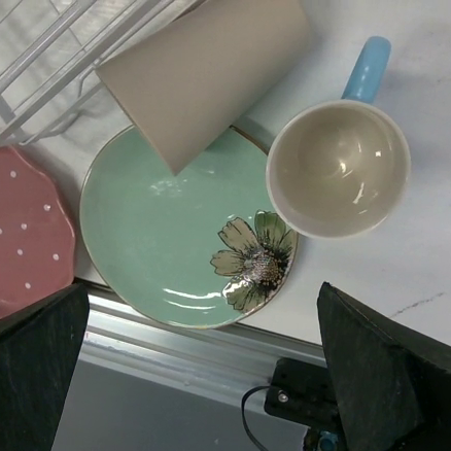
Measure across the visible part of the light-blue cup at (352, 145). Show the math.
True size: about 7.3 cm
Opposite edges: (312, 107), (402, 193)
Size in the image = sqrt((402 - 312)^2 + (193 - 107)^2) = 124 px
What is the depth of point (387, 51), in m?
0.221
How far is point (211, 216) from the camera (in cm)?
36.4
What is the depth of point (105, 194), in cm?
36.8
